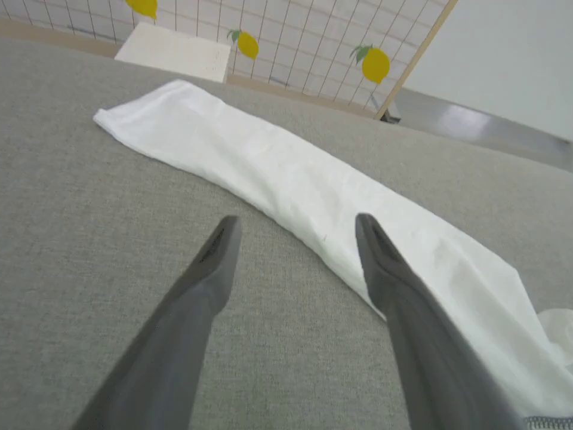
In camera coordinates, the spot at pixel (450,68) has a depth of 93.7 cm.
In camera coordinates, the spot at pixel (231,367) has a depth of 14.8 cm.
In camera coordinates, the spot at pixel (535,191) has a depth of 34.1 cm.
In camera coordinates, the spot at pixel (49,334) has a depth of 13.4 cm.
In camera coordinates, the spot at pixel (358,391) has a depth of 16.0 cm.
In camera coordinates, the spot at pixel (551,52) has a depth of 88.1 cm.
